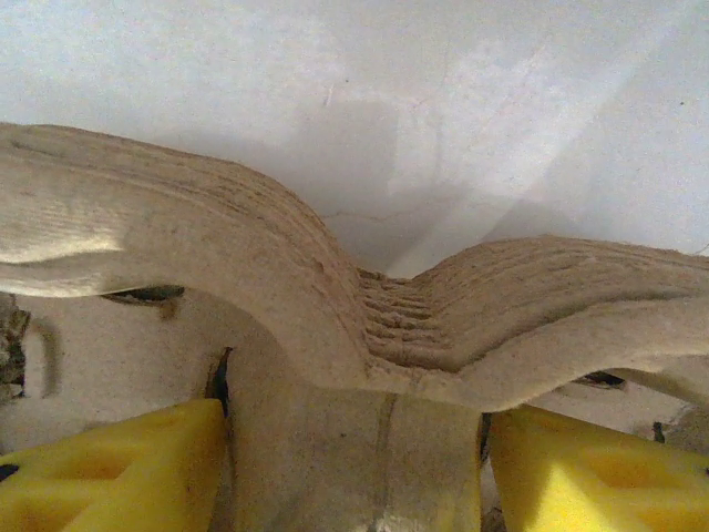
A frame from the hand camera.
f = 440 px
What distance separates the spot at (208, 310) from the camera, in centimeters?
I'd estimate 9.6 cm.
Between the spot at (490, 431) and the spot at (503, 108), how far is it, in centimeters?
That's roughly 8.9 cm.
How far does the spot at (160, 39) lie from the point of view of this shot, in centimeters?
11.9 cm.
